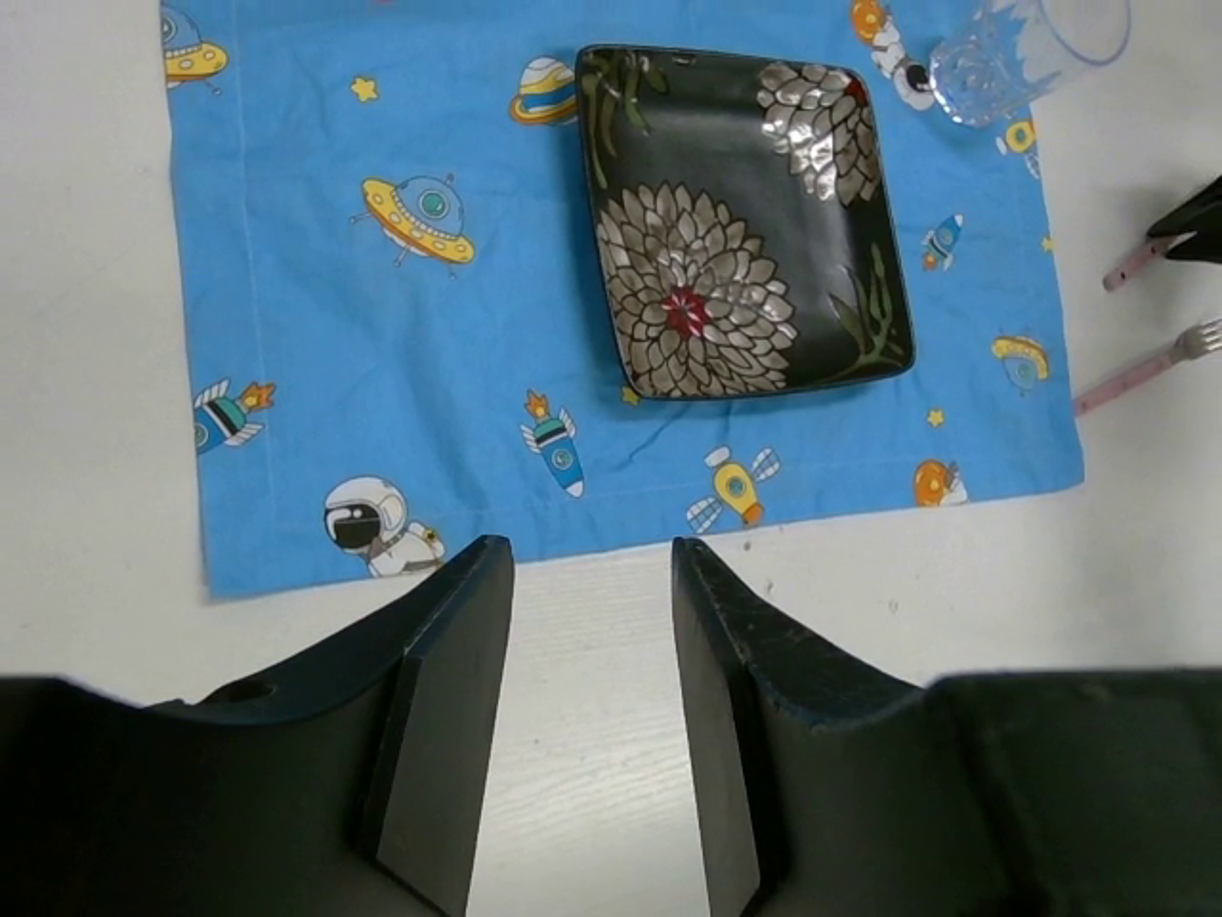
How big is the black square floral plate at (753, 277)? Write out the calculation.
Physical size ~ 19.1 cm
Opposite edges: (719, 54), (770, 392)
Size in pixels = sqrt((770 - 719)**2 + (392 - 54)**2) = 342 px
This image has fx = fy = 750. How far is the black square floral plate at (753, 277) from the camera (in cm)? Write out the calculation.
Depth = focal length * physical size / size in pixels = 750 * 19.1 / 342 = 41.9 cm
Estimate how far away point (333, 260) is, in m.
0.342
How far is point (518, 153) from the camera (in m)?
0.380
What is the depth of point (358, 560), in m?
0.334
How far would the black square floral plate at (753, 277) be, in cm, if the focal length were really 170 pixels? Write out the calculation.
Depth = focal length * physical size / size in pixels = 170 * 19.1 / 342 = 9.5 cm
